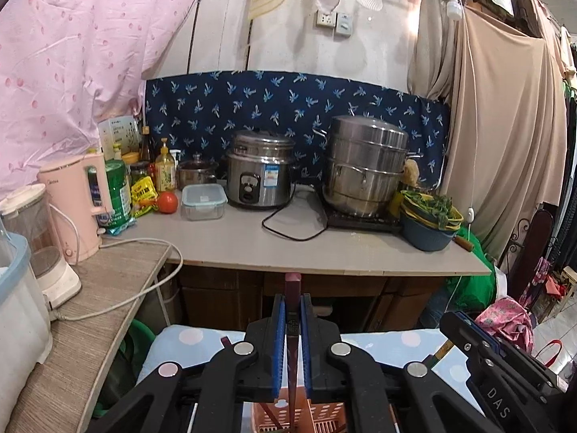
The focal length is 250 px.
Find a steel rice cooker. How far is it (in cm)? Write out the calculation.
Location: (260, 173)
Endpoints: (254, 209), (265, 132)
Size in the image = sqrt((265 - 254)^2 + (209 - 132)^2) = 78 px
Physical size: about 26.4 cm
Distance from the camera = focal length * physical size / size in the image = 250 * 26.4 / 78 = 84.6 cm
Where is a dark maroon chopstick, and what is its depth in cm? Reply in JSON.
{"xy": [292, 337], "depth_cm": 11.8}
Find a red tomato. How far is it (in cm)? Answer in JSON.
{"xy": [167, 202], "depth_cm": 75.6}
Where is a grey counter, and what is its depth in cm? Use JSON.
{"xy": [332, 249], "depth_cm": 70.5}
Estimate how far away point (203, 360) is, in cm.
37.8
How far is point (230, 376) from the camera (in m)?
0.06
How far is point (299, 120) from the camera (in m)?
0.98
